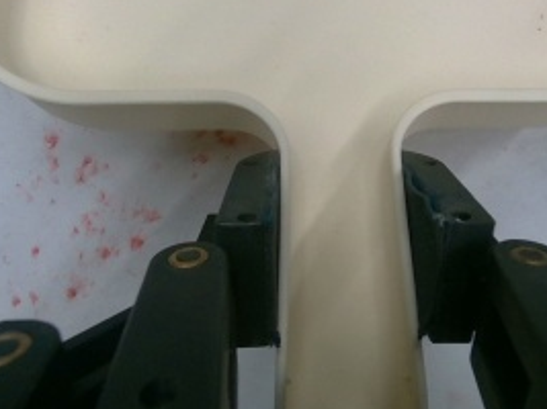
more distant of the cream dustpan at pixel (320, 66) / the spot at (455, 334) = The cream dustpan at pixel (320, 66)
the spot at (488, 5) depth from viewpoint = 4.7 inches
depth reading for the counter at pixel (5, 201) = 5.7 inches
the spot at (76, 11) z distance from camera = 5.1 inches
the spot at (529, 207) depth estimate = 5.2 inches
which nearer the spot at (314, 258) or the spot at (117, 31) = The spot at (314, 258)
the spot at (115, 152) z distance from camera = 5.6 inches
